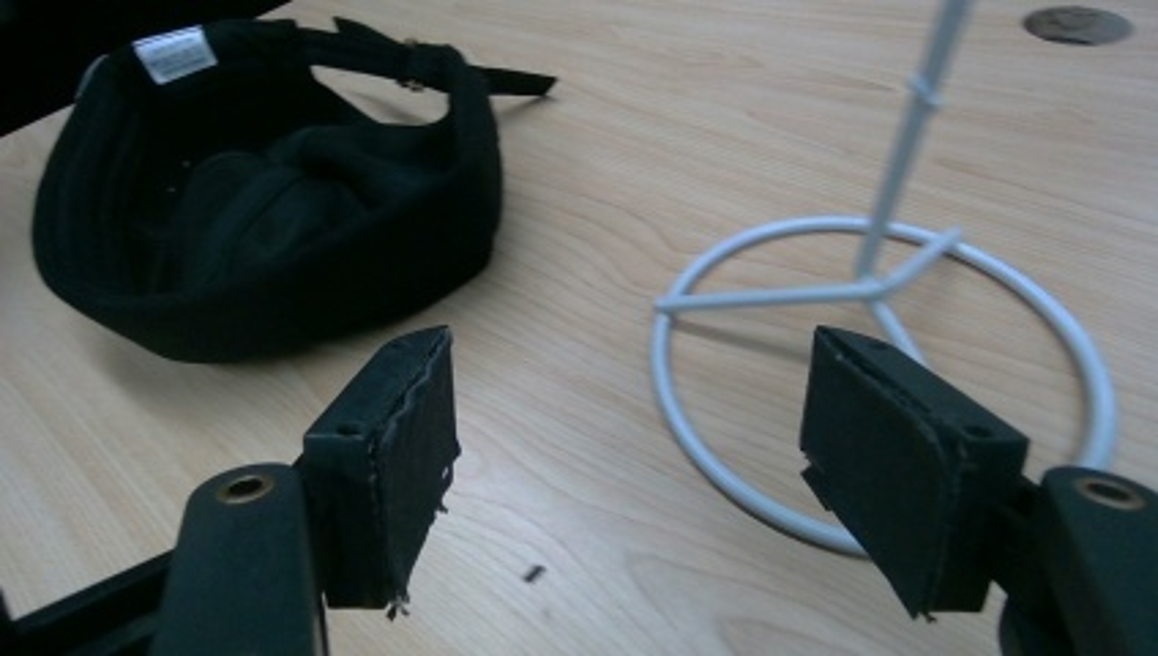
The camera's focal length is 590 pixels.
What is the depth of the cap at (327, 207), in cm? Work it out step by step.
Real span: about 19.6 cm
Edges: (62, 126), (490, 257)
Span in the image = sqrt((490 - 62)^2 + (257 - 126)^2) = 448 px
Distance = focal length * real span / span in the image = 590 * 19.6 / 448 = 25.8 cm
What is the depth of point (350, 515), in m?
0.07
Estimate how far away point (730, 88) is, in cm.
31.6
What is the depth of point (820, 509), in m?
0.16
